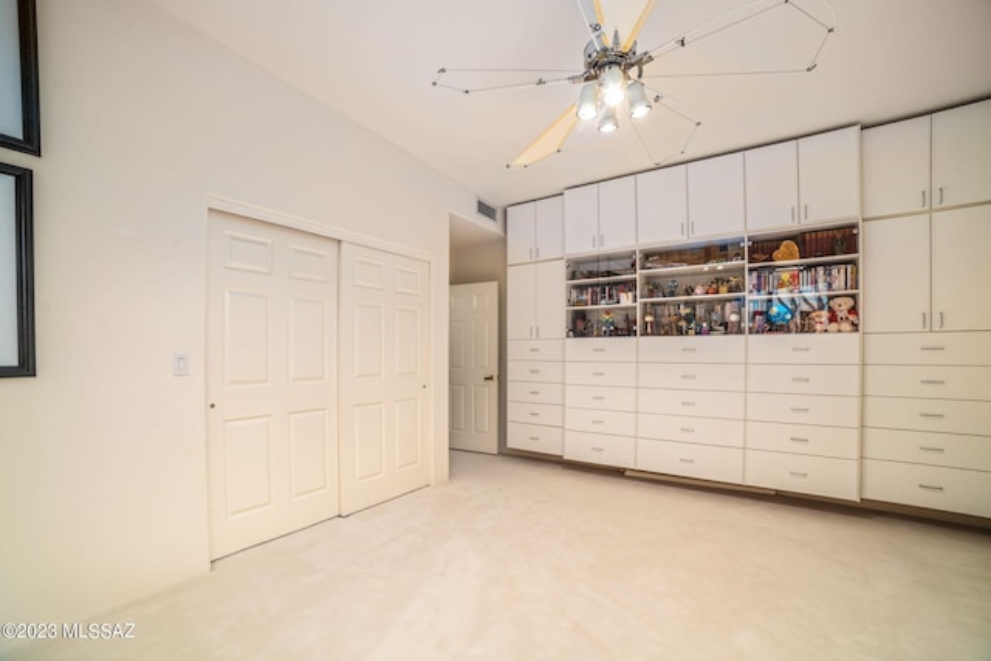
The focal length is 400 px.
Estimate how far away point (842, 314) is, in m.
3.082
